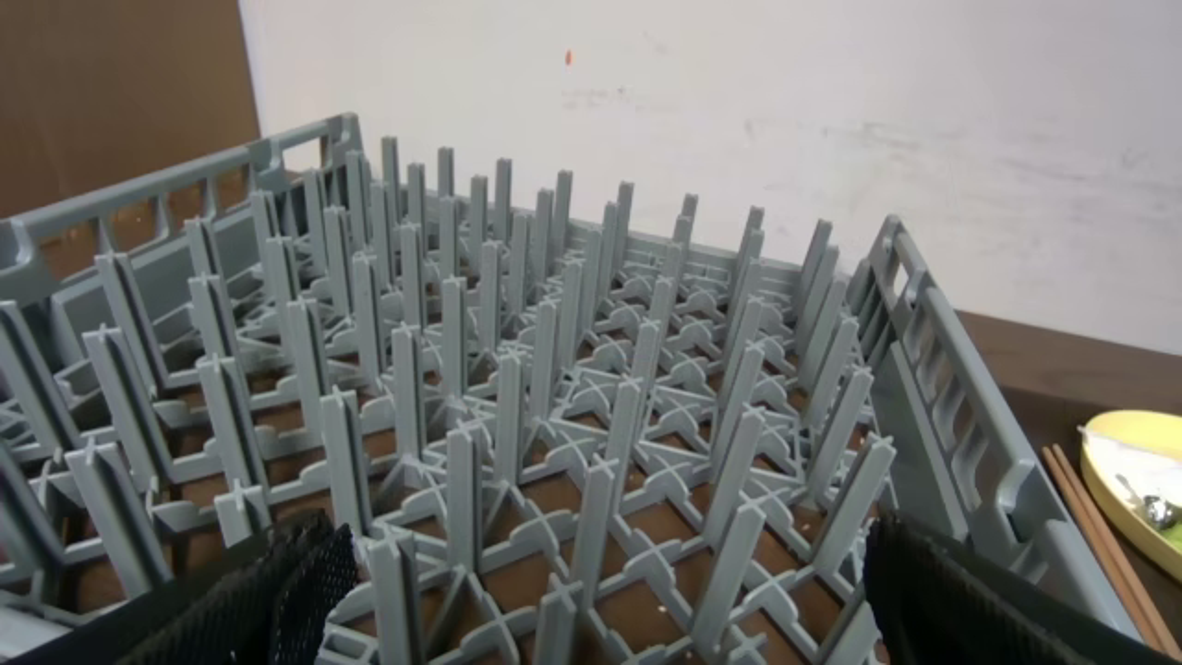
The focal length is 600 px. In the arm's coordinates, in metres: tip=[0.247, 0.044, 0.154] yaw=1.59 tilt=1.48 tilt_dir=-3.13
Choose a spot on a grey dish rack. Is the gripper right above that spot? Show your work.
Grey dish rack: at (453, 351)
Spot straight below the gripper: below the image
Offset right in the image ≈ -0.069 m
Offset up in the image ≈ 0.234 m
Image right, in the arm's axes = (cos(yaw), sin(yaw)) = (cos(1.59), sin(1.59)) = (-0.019, 1.000)
Image up, in the arm's axes = (-sin(yaw), cos(yaw)) = (-1.000, -0.019)
Move = offset right * image right + offset up * image up = -0.069 * (-0.019, 1.000) + 0.234 * (-1.000, -0.019) = (-0.233, -0.073) m
Target = tip + move = (0.247, 0.044) + (-0.233, -0.073) = (0.014, -0.029) m
Length of the move = sqrt((-0.233)^2 + (-0.073)^2) = 0.244 m
Lined up (within 0.02 m)? 0.244 >= 0.02, so no
